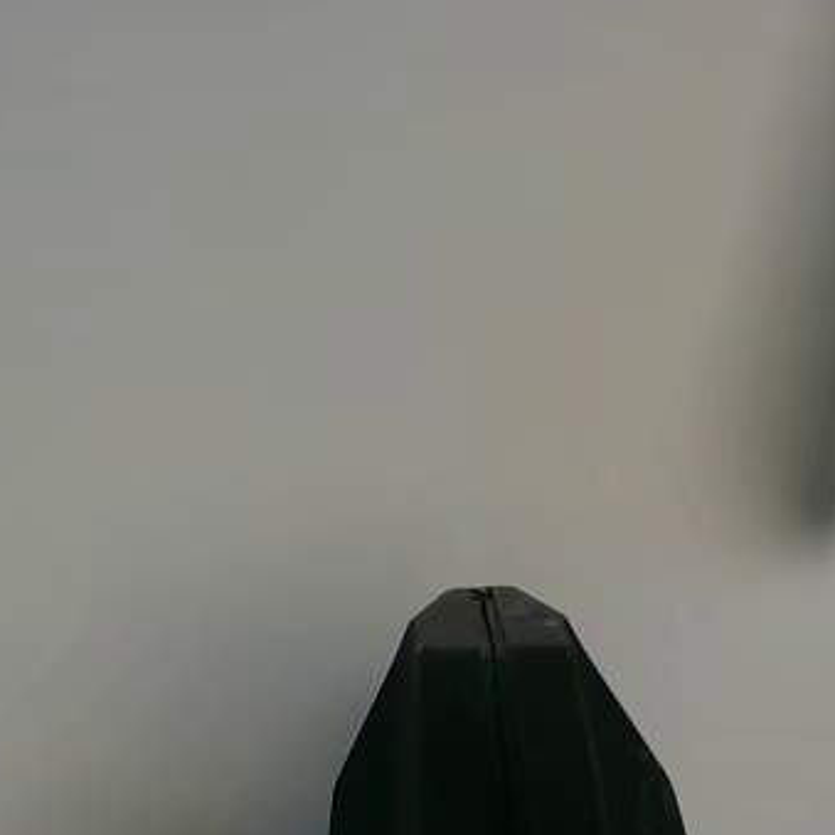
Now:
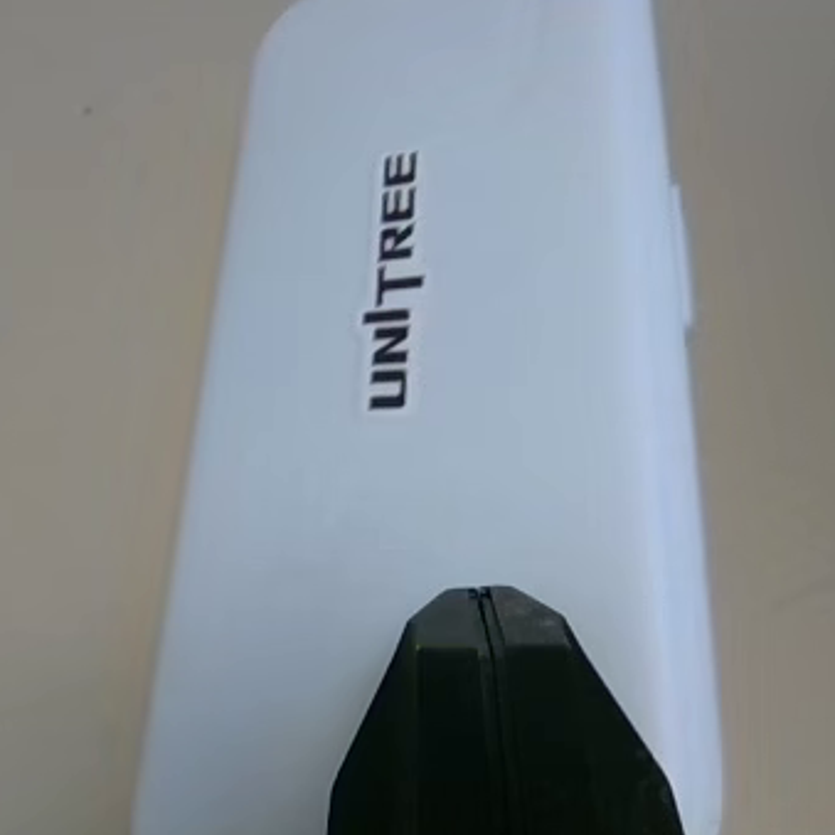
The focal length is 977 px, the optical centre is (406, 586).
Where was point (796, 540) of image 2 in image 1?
out of view
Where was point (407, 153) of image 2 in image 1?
out of view
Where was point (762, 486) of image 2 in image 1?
out of view
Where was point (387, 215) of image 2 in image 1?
out of view
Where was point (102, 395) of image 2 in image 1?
out of view
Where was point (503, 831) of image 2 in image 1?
on the gripper
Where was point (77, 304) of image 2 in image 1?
[820, 34]
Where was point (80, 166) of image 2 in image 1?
out of view
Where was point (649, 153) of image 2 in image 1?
out of view
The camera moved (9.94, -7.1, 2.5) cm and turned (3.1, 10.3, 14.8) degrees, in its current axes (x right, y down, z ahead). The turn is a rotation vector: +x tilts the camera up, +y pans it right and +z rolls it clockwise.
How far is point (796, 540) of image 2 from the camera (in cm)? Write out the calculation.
Same point in image 1: out of view, so can't triangulate
Depth ≈ 19.3 cm
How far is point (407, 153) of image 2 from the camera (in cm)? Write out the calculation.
Same point in image 1: out of view, so can't triangulate
Depth ≈ 17.5 cm
